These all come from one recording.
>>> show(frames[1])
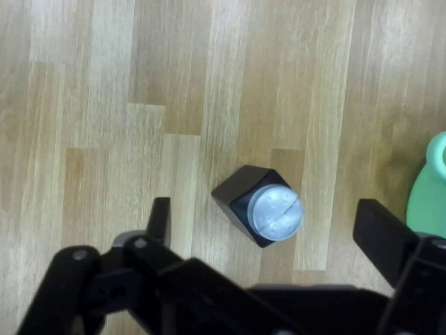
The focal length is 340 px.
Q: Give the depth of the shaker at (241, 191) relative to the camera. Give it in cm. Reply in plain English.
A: Around 20.4cm.
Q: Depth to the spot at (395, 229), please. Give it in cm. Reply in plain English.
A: Somewhere near 13.2cm.
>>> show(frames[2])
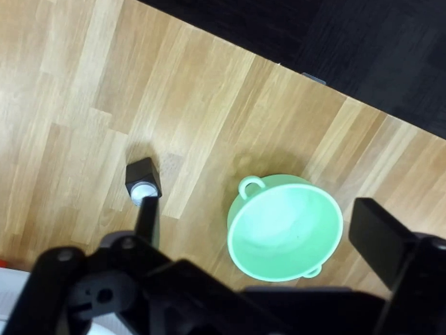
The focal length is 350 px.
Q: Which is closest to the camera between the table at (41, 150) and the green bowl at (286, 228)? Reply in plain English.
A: It's the table.
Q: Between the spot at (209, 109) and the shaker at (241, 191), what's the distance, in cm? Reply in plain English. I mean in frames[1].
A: They're about 7.5cm apart.
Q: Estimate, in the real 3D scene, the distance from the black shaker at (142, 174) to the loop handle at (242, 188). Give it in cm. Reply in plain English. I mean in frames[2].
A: approx 12.9cm
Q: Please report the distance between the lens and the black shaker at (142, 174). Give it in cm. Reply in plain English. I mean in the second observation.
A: It's roughly 41.1cm from the lens.
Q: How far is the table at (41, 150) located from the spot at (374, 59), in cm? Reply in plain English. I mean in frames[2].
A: 114.3cm or so.
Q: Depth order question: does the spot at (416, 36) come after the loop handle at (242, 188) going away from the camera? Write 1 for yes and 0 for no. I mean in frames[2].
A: 1
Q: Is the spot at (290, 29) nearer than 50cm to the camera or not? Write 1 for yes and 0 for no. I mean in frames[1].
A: 1
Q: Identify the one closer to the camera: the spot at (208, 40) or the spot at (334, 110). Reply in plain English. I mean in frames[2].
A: Closer: the spot at (208, 40)
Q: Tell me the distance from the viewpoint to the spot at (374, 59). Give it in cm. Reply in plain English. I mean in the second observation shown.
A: Its depth is about 123.6cm.
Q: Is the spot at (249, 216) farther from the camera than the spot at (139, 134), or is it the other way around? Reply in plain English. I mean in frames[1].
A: The spot at (139, 134) is farther.
